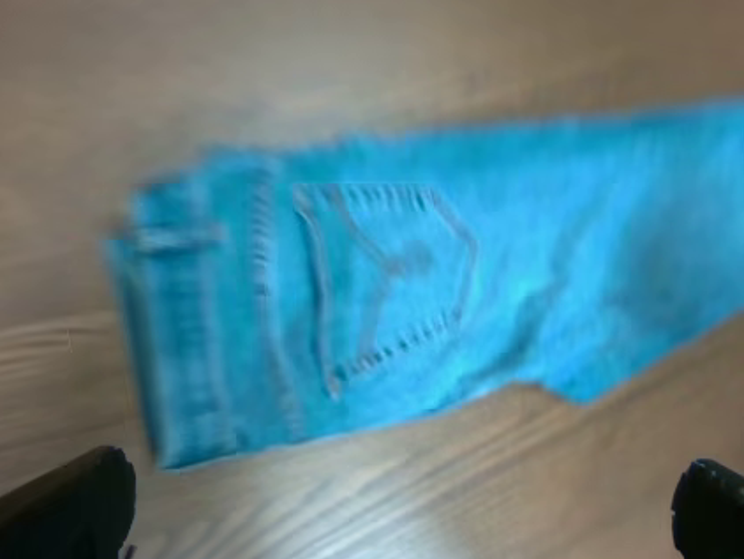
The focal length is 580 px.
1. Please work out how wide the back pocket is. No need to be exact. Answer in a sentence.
The back pocket has a width of 0.12 m.
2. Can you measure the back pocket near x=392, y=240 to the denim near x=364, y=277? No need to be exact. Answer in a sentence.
The denim near x=364, y=277 lies at a distance from the back pocket near x=392, y=240 of about 0.04 m.
